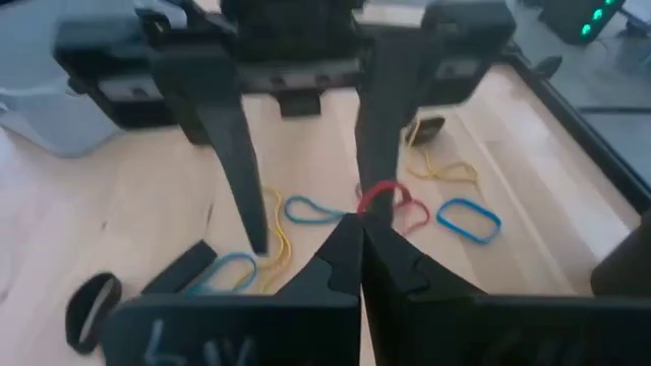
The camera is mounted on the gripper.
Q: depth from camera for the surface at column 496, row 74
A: 55.1 cm
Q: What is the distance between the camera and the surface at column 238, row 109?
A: 12.4 cm
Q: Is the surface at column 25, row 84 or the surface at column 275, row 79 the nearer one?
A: The surface at column 275, row 79
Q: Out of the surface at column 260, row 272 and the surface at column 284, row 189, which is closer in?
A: The surface at column 260, row 272
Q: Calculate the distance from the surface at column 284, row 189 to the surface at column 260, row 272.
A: 9.1 cm
